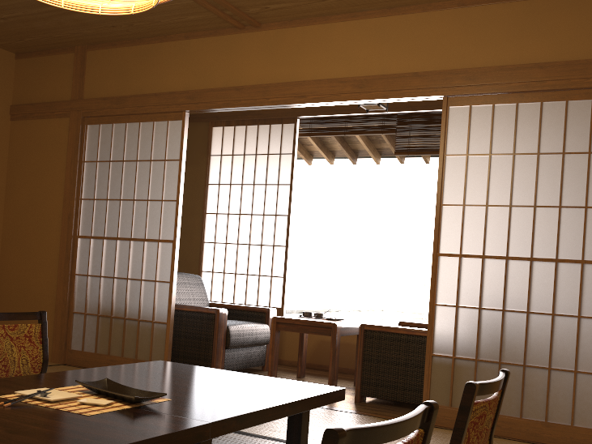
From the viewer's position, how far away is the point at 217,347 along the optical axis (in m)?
5.30

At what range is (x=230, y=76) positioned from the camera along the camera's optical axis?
5037mm

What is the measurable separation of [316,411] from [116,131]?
613cm

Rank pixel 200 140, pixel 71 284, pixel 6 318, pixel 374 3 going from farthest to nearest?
pixel 200 140, pixel 71 284, pixel 374 3, pixel 6 318

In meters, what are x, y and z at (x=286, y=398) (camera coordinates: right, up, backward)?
(-0.04, -0.66, -2.66)

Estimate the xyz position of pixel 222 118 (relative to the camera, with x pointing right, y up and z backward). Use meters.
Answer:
(-0.72, 1.00, -7.08)

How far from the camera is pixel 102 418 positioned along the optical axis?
2.09 metres

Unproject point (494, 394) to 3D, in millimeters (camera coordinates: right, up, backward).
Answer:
(642, -559, -2296)

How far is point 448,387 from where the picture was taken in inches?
257

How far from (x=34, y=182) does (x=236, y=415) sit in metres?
4.18

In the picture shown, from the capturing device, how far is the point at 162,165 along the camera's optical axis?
895 cm

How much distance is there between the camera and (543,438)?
151 inches

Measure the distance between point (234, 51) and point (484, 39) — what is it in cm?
173

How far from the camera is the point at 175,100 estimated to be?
17.1 feet

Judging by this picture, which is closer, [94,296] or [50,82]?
[50,82]

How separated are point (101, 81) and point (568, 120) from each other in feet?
14.8

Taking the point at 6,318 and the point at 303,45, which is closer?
the point at 6,318

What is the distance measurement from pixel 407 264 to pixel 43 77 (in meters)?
7.87

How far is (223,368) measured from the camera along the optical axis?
5372 millimetres

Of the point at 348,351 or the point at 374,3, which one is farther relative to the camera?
the point at 348,351

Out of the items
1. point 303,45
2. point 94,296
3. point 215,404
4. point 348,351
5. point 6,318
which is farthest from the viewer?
point 94,296

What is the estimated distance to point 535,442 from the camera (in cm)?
385

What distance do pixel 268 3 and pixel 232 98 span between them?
2.34ft
